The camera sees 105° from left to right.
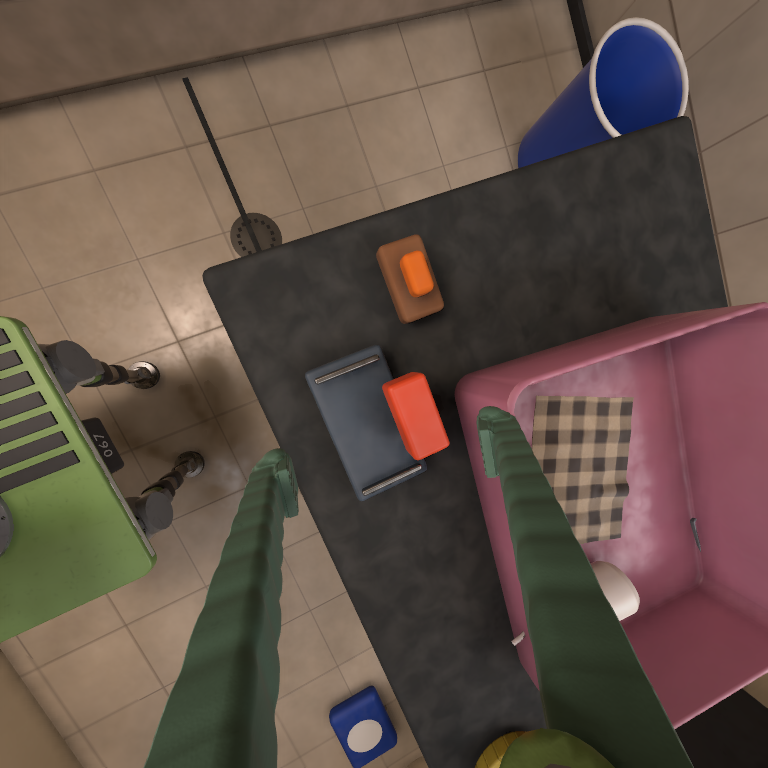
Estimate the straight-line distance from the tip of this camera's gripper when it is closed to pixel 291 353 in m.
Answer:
0.209

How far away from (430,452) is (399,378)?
0.088 meters

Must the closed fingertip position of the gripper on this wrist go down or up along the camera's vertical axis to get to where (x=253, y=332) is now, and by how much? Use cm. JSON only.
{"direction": "up", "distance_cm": 11.6}

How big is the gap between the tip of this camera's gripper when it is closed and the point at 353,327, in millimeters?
206

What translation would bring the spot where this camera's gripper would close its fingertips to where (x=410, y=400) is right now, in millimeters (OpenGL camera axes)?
(26, 35, -84)

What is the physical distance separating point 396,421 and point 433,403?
0.158 ft

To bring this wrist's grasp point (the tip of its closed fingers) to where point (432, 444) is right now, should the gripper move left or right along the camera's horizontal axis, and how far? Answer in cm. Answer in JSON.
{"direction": "right", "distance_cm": 5.1}

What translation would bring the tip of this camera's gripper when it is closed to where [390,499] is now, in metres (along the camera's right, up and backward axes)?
(0.007, -0.110, -0.186)

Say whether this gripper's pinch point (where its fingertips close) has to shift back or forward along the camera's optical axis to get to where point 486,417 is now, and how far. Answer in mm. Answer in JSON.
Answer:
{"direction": "back", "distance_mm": 23}

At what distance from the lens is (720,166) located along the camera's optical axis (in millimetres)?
1037

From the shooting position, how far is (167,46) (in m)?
0.892

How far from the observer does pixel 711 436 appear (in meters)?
0.453

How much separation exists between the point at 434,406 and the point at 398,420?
0.042 m

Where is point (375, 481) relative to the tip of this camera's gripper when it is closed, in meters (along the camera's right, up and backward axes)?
(-0.013, -0.071, -0.146)

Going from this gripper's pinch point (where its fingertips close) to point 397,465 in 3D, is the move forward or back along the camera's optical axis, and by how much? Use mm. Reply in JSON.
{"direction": "forward", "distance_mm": 150}

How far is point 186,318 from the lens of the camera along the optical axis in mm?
1057

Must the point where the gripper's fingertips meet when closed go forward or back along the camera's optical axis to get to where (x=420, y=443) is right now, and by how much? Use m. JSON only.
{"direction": "forward", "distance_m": 0.090}

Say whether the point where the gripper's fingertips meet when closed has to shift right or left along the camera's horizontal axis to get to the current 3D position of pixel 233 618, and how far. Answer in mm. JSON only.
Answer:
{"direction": "left", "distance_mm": 43}

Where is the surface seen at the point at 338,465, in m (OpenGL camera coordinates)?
(-0.061, -0.110, -0.395)

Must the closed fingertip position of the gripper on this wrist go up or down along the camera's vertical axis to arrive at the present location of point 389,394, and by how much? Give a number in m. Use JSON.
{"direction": "up", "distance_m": 0.042}
